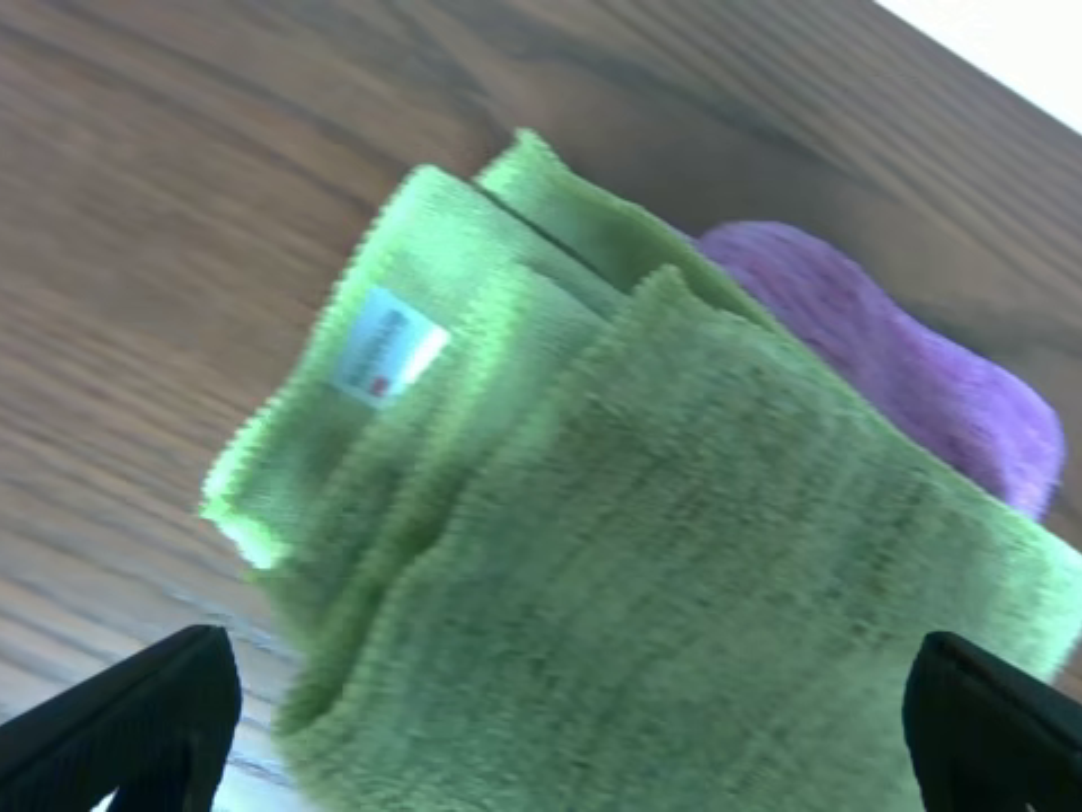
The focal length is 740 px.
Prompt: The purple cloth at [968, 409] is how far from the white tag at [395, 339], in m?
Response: It's about 0.15m.

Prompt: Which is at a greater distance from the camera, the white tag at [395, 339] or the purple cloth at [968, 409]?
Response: The purple cloth, by depth.

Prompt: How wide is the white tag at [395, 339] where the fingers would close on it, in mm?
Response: 15mm

